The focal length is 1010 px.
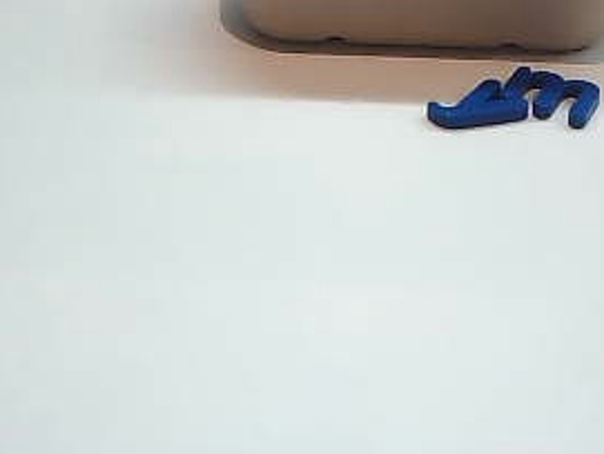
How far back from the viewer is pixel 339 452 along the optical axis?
0.259m

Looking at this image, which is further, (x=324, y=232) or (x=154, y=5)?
(x=154, y=5)

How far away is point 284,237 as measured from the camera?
32.3 centimetres

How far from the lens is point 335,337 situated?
0.949ft

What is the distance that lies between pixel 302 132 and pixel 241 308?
90 mm

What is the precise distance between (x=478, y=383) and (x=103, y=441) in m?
0.098

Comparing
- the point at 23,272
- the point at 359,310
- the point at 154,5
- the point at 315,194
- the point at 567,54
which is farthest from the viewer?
the point at 154,5

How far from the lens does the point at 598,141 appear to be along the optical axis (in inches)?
13.93

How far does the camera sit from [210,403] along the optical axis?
10.77 inches

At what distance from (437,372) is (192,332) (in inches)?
2.77

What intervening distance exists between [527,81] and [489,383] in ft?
0.477

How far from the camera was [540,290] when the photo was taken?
29.9 cm

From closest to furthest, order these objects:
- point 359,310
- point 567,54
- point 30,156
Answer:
point 359,310
point 30,156
point 567,54

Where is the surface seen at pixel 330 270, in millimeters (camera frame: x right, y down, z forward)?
(9, 13, 310)

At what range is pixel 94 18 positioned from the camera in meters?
0.440

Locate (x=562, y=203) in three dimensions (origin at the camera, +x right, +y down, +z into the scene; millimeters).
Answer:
(85, -8, 329)

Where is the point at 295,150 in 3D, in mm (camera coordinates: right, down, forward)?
(-2, -27, 359)

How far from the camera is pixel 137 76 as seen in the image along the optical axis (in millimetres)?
402

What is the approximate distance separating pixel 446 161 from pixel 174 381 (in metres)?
0.126

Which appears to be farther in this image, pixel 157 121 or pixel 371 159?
pixel 157 121

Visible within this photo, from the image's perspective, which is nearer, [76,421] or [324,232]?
[76,421]

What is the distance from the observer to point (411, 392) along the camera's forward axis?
0.272 metres

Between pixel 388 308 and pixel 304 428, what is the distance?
1.90 inches
